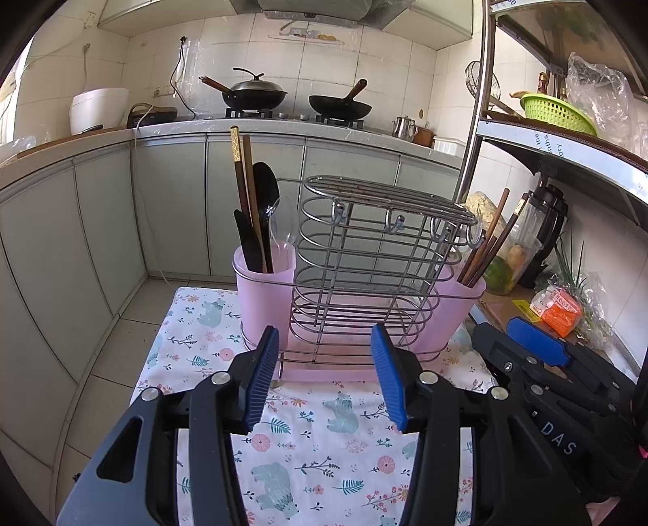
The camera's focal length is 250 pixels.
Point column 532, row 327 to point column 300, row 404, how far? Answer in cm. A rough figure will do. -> Around 25 centimeters.
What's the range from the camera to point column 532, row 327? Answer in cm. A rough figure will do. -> Around 13 centimeters.
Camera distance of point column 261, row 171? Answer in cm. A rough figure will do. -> Around 22 centimeters.
